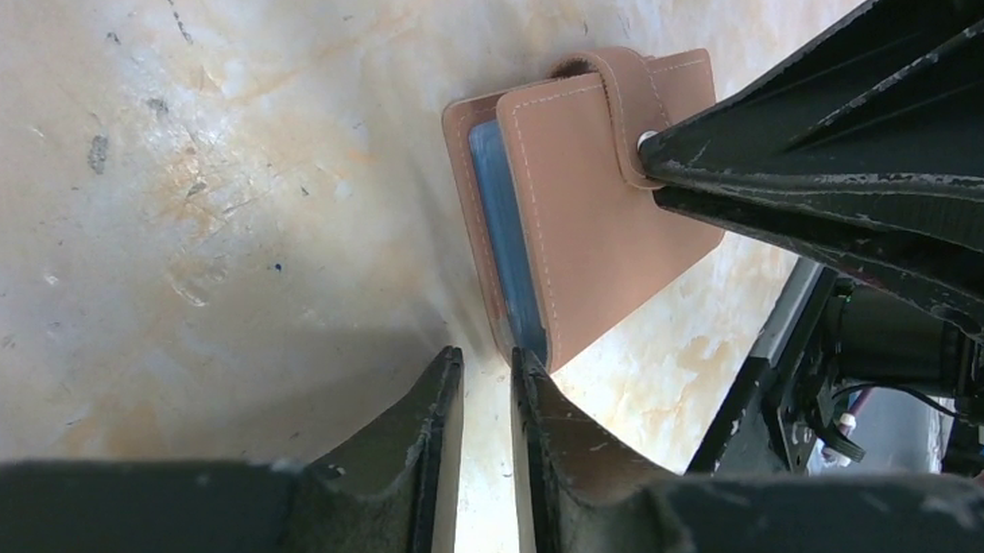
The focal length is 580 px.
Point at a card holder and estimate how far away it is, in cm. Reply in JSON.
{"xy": [581, 250], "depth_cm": 15.5}
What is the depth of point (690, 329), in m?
0.251
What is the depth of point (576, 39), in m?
0.180
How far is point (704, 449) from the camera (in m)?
0.275
